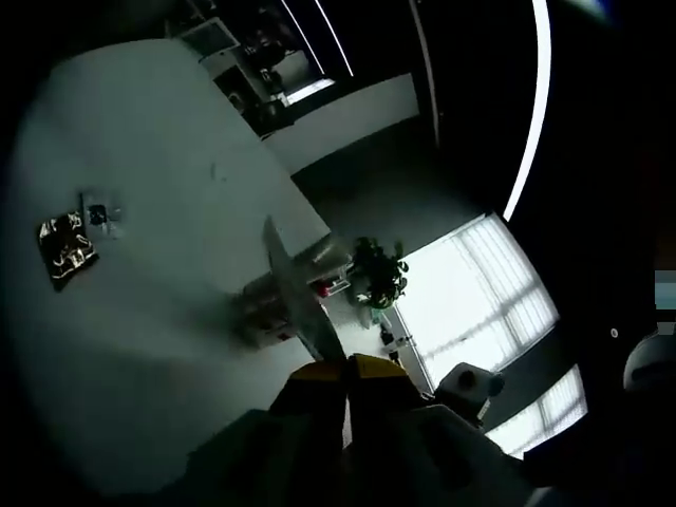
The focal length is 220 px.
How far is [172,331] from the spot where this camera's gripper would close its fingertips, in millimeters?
188

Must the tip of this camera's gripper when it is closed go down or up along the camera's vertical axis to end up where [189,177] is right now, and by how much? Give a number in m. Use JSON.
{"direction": "up", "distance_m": 0.186}

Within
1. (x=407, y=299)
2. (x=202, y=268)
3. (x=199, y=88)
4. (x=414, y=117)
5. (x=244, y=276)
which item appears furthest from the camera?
(x=414, y=117)

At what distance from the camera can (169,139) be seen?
275 millimetres

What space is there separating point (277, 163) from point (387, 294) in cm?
86.2

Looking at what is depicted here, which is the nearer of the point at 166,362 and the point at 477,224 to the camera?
the point at 166,362

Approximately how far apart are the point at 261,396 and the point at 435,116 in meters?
3.414

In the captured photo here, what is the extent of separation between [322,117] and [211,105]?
2.314m

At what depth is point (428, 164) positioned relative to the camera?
297.4 cm

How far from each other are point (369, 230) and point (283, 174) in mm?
1959

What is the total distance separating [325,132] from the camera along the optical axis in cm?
263.2

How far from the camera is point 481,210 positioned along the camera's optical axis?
2512 mm

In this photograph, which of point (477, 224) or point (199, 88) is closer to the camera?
point (199, 88)

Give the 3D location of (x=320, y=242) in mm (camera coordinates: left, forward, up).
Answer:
(27, 278, 15)

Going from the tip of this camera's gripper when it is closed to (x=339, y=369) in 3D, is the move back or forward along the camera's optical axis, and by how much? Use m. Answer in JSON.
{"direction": "back", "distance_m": 0.022}

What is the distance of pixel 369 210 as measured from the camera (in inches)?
117.48

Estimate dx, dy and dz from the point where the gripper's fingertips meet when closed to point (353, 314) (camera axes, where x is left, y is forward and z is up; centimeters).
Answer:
(-5.4, 88.4, -22.8)

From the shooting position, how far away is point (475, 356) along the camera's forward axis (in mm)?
1936

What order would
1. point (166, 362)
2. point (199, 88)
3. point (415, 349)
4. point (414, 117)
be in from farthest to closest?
point (414, 117), point (415, 349), point (199, 88), point (166, 362)

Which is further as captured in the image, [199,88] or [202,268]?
[199,88]

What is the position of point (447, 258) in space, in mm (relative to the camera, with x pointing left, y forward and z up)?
(-1289, 2528, -51)

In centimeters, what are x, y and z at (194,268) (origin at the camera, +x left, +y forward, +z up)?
(19.9, 25.4, -2.0)

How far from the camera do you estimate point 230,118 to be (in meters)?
0.641

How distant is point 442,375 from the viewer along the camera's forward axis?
78.79 inches

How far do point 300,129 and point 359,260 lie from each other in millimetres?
2199

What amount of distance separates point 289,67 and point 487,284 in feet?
17.850

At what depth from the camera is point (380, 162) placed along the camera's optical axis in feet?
10.495
